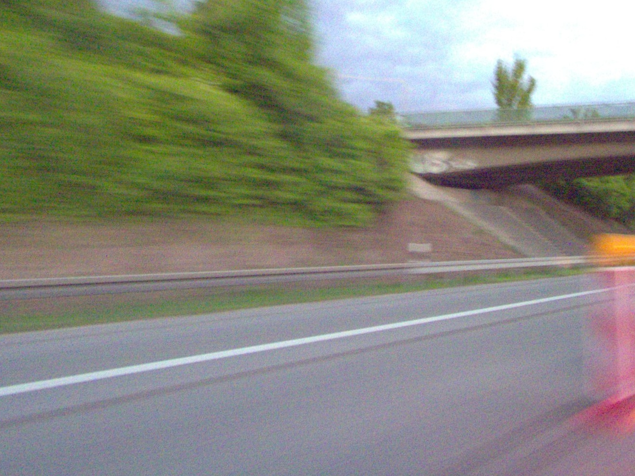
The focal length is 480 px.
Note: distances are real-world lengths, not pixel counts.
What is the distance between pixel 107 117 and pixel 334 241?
849 cm

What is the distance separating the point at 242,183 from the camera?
16.3 m

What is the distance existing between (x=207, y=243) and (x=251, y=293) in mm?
3038

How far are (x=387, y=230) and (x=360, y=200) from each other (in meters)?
2.29

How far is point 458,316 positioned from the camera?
8957mm

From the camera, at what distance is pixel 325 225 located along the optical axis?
60.9 feet

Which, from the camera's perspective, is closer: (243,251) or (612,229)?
(243,251)

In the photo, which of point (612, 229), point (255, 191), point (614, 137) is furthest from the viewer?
point (612, 229)

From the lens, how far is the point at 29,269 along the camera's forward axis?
11.9m

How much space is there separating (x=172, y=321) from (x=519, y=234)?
23596 mm

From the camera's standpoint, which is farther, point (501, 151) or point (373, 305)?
point (501, 151)

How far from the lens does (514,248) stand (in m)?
24.9

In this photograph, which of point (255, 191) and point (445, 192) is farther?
point (445, 192)

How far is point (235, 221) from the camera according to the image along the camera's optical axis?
16.5 m

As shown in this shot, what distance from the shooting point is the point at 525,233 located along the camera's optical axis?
1104 inches

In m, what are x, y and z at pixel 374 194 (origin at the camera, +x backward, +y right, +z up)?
(-19.79, 2.40, 1.76)

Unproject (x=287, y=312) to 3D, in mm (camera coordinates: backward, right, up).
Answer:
(-9750, -589, -1437)

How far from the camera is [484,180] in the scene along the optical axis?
34536 mm

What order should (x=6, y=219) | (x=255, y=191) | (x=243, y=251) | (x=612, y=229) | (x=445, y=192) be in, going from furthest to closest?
(x=612, y=229) > (x=445, y=192) > (x=255, y=191) > (x=243, y=251) > (x=6, y=219)

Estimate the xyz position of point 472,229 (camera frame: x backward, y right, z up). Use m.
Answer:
(-24.93, 8.30, 0.44)

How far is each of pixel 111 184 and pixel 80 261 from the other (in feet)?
6.68

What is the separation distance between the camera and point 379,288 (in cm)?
1329

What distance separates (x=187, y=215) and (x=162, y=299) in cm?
420
